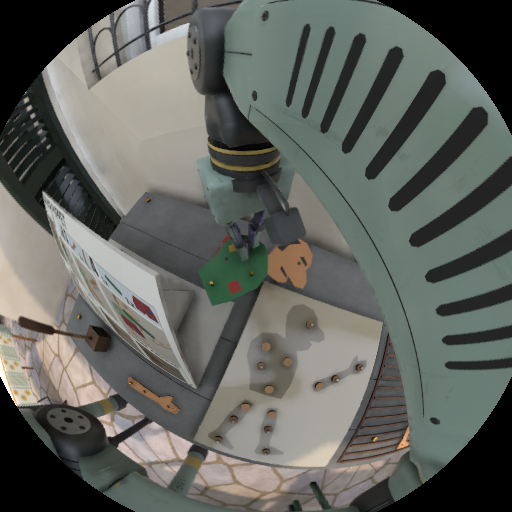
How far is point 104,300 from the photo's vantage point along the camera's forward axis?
0.148 metres

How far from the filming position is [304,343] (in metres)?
0.283

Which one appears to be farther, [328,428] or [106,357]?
[106,357]

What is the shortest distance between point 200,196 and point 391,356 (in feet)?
2.067

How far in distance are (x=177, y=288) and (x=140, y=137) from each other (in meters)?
0.382

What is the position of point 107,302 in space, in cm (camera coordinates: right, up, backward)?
(-17.8, -5.6, -14.4)

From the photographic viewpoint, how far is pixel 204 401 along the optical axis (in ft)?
0.757

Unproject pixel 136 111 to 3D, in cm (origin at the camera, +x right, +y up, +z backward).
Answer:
(-26.2, 31.7, -20.9)

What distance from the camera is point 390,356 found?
26.1 cm

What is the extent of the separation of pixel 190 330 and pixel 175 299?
0.082 metres

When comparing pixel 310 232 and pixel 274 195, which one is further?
pixel 310 232

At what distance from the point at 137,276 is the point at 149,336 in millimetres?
98

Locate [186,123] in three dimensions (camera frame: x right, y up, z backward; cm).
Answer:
(-12.9, 24.6, -23.1)

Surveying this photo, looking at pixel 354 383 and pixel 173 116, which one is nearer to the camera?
pixel 173 116

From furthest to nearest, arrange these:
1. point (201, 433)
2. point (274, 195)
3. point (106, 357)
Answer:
point (106, 357), point (201, 433), point (274, 195)

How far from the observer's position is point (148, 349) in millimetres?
179

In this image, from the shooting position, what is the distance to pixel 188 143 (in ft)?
0.898

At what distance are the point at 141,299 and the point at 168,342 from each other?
0.052 meters

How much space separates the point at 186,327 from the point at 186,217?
0.273m

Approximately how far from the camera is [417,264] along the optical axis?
0.020 meters

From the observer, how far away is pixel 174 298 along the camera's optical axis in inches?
9.83

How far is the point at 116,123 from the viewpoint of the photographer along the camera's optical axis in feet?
0.786

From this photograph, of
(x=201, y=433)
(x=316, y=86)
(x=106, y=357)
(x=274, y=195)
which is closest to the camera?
(x=316, y=86)
